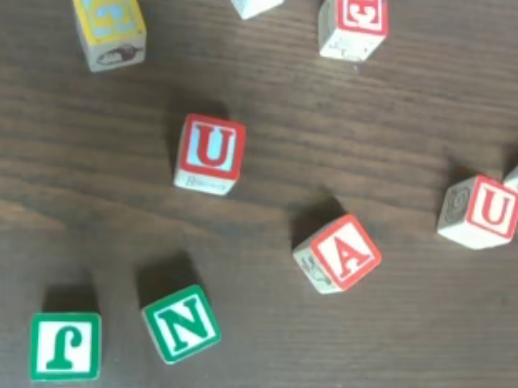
Prompt: Suppose the fingers open to 2 centimeters. Is the green-faced cube at <180, 320> too wide to slip between them?
Response: yes

Prompt: Which direction, right or left, gets the yellow-faced cube at <110, 25> over to the red-bordered cube at <480, 205>?
Response: right

Prompt: If the yellow-faced cube at <110, 25> were picked up and set down at the red-lettered cube at <214, 137>, which way would it have moved across the image: left or right?
Response: right

Prompt: In the photo, is the green-faced cube at <180, 320> further right or further left than the red-bordered cube at <480, 205>?
Response: left

